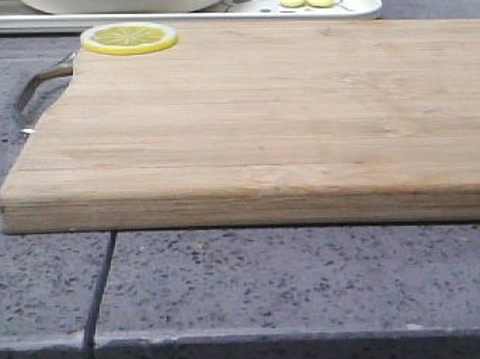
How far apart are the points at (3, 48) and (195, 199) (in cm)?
29.6
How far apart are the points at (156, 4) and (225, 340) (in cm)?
33.3
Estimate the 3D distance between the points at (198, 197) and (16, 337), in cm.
8.0
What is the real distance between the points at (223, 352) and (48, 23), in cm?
34.3
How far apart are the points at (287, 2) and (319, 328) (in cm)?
39.2
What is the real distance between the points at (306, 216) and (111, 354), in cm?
8.9
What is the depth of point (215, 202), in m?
0.255
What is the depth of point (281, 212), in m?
0.258
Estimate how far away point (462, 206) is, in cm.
26.0
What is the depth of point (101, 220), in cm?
25.4
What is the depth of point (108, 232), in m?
0.255
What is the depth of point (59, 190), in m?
0.250
